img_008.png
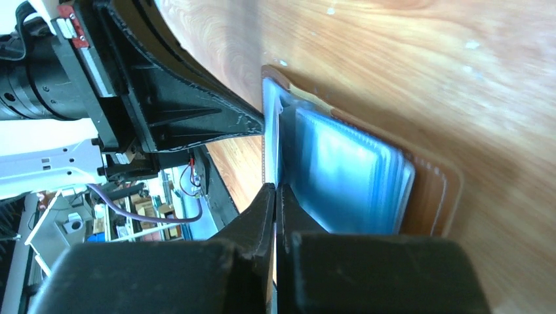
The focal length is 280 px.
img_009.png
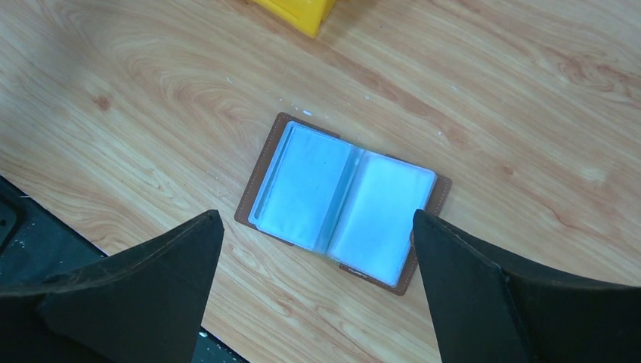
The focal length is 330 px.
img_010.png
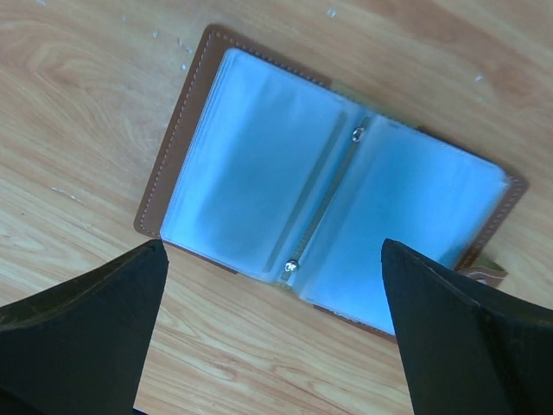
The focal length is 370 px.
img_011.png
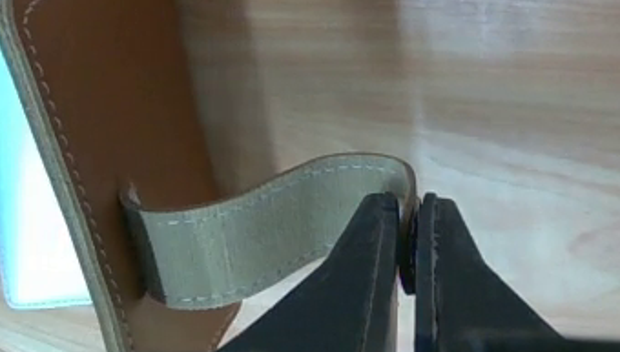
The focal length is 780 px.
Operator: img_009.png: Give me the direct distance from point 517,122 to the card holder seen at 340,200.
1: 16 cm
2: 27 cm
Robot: 1
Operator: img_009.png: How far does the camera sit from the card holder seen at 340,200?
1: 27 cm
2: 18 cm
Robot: 1
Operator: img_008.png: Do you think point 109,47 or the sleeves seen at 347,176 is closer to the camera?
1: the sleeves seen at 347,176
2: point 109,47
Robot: 1
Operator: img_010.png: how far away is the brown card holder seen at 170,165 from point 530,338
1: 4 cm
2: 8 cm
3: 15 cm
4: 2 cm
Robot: 3
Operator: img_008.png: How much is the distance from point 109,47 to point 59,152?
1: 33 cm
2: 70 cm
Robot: 1
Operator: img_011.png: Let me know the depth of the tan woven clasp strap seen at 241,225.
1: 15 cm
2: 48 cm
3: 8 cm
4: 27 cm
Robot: 1
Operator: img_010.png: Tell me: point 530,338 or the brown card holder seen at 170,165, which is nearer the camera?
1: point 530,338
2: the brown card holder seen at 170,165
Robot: 1
